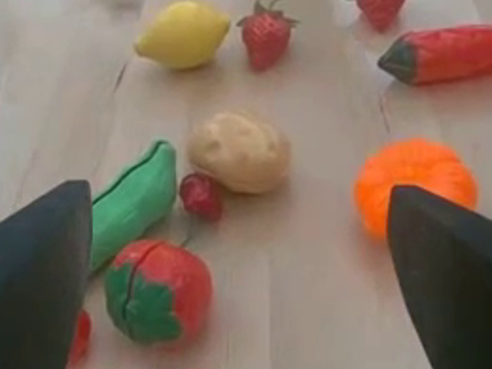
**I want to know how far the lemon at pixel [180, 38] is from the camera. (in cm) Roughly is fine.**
approximately 40 cm

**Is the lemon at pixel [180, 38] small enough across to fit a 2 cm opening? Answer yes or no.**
no

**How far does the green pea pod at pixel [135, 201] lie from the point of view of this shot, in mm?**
approximately 299 mm

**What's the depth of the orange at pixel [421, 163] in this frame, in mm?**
approximately 271 mm

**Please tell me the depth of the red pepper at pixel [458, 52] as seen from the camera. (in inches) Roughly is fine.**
approximately 14 in

